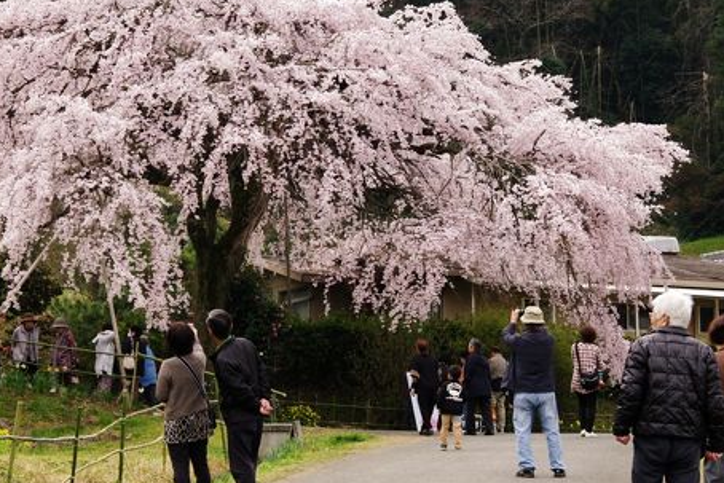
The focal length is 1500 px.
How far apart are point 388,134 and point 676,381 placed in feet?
50.3

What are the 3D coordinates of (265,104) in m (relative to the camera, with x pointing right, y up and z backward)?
(-1.49, 2.12, -23.16)

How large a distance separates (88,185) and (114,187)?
385mm

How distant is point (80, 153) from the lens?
72.8ft

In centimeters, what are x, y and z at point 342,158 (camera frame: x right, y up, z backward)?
(-31, 129, -2337)

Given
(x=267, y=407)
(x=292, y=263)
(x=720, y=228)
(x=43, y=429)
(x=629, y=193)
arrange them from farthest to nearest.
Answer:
(x=720, y=228), (x=292, y=263), (x=629, y=193), (x=43, y=429), (x=267, y=407)

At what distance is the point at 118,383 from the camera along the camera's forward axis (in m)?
26.5

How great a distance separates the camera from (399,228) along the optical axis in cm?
2462

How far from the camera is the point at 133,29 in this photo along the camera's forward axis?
2394cm

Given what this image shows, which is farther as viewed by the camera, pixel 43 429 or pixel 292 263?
pixel 292 263

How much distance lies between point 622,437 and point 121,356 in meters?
16.5

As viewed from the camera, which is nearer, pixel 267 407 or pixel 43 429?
pixel 267 407

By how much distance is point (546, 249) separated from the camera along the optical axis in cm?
2413

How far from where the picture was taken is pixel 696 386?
28.0 feet

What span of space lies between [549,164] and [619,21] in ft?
138

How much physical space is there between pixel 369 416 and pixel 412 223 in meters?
5.34

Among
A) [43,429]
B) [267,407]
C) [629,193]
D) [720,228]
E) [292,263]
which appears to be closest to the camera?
[267,407]

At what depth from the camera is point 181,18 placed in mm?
23821

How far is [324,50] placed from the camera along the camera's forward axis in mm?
24130

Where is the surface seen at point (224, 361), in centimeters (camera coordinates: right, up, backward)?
(-104, -90, -1132)

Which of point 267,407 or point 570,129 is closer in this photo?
point 267,407

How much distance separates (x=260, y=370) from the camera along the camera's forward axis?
11.6 m

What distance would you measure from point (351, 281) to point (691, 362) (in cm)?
2065
